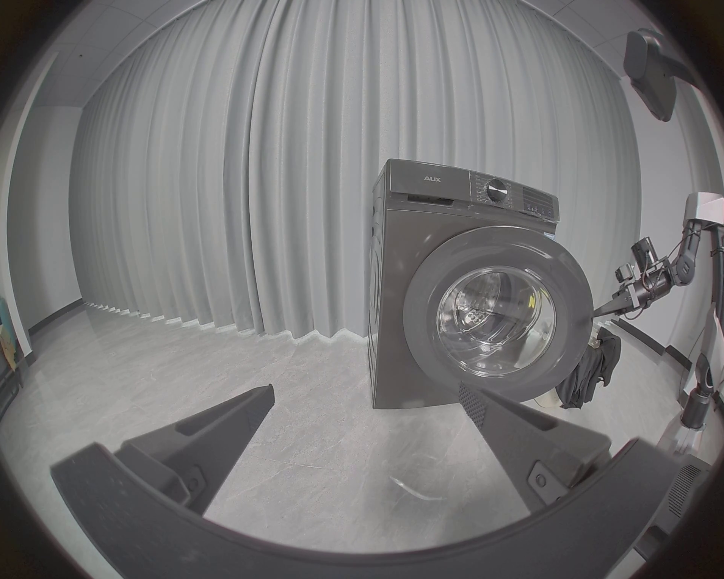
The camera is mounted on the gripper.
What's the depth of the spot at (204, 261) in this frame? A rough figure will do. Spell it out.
One hundred one centimetres

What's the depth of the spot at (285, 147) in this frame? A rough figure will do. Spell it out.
Eighty-one centimetres

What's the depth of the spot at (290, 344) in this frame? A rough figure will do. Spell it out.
One hundred eleven centimetres

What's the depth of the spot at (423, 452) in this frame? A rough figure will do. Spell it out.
Fifty-three centimetres

